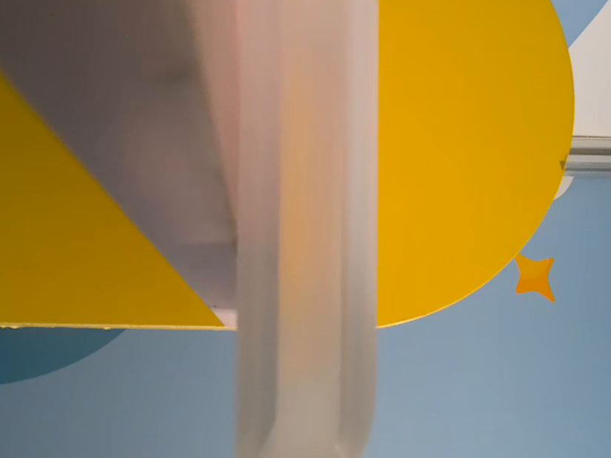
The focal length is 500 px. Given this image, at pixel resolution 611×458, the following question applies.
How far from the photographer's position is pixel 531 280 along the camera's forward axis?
1.938ft

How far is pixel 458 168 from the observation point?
0.215 metres

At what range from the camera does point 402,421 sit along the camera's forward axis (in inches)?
20.68

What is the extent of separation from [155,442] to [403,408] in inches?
10.42

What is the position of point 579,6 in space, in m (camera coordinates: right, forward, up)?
(0.213, 0.423, 0.161)

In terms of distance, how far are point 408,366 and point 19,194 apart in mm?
442

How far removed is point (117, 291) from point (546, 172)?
0.184 meters

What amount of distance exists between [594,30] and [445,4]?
0.945 feet

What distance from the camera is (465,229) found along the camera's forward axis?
21.0 centimetres

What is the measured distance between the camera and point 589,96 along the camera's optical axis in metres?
0.529

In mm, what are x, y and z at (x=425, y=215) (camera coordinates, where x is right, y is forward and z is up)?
(48, 210, 4)

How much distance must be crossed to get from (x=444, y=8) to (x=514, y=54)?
0.117ft

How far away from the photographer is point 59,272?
19.7 cm

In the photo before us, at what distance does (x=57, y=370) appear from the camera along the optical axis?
0.507 m

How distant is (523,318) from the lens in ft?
1.887

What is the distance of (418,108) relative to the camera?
8.65 inches

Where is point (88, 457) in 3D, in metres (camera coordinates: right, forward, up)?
(-0.224, 0.484, -0.222)

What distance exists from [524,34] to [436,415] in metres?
0.404
